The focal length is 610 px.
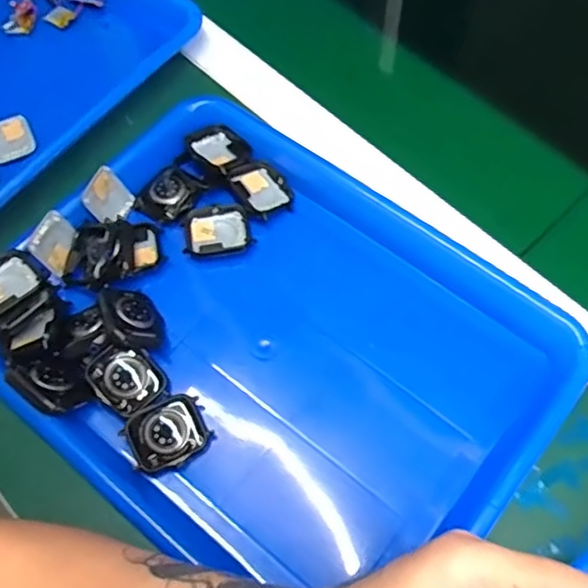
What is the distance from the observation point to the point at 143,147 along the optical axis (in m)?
0.440

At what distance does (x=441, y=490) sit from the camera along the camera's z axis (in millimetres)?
341

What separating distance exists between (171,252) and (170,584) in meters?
0.220

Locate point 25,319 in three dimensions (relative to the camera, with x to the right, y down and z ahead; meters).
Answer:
(-0.164, 0.016, 0.378)

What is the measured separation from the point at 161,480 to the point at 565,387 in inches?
9.41

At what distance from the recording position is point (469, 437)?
1.167 ft

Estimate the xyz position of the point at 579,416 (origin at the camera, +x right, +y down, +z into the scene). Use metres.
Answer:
(0.173, 0.074, 0.363)

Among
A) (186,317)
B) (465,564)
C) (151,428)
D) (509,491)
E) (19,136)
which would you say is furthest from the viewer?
(19,136)

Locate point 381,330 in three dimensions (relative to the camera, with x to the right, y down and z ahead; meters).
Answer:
(0.057, 0.024, 0.394)

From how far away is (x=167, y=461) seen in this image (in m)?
0.349

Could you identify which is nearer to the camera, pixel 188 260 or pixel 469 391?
pixel 469 391

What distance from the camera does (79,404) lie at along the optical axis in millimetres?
361

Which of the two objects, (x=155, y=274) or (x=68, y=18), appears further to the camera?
(x=68, y=18)

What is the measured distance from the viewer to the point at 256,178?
43.9 centimetres

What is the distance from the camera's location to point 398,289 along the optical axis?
408mm

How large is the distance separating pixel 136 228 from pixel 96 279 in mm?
48

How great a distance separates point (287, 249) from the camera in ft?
1.367

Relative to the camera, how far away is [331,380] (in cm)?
38.1

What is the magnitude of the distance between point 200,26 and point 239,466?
34.5 cm

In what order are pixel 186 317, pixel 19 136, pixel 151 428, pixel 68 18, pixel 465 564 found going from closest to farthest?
1. pixel 465 564
2. pixel 151 428
3. pixel 186 317
4. pixel 19 136
5. pixel 68 18

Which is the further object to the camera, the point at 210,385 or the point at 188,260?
the point at 188,260

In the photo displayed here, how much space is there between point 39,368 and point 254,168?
196 mm

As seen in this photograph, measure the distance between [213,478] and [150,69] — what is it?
1.037 feet
